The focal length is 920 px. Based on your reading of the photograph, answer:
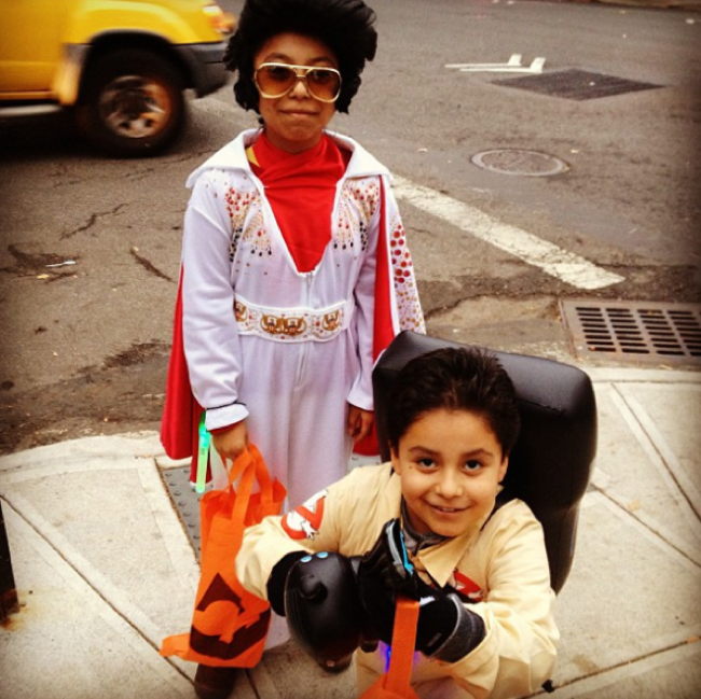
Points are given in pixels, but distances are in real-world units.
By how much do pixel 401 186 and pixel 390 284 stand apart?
188 inches

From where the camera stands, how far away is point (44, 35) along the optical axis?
6770mm

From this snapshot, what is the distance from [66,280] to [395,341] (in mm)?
3711

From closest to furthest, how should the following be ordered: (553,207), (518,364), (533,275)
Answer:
1. (518,364)
2. (533,275)
3. (553,207)

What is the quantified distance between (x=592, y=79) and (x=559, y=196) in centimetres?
463

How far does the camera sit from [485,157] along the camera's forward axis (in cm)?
789

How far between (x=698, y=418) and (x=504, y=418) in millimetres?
2596

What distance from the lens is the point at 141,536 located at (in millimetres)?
3283

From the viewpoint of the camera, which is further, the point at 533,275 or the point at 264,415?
the point at 533,275

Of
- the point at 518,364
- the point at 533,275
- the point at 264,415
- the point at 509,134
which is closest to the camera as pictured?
the point at 518,364

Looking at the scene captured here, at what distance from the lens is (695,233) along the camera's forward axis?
6.43 m

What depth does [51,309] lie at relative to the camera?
5141 millimetres

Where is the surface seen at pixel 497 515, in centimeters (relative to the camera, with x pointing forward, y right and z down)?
(197, 32, 36)

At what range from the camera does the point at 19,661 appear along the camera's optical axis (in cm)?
275

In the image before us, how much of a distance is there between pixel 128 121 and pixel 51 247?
190 cm

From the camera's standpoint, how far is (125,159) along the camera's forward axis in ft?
24.5

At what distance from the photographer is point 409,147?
810 centimetres

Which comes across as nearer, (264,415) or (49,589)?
(264,415)

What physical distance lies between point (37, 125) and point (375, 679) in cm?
631

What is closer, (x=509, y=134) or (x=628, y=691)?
(x=628, y=691)

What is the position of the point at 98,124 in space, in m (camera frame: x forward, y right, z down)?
(7.29, -2.00, -1.79)

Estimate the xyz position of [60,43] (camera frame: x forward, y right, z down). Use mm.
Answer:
(6855, -2161, -2285)

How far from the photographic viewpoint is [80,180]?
701 cm
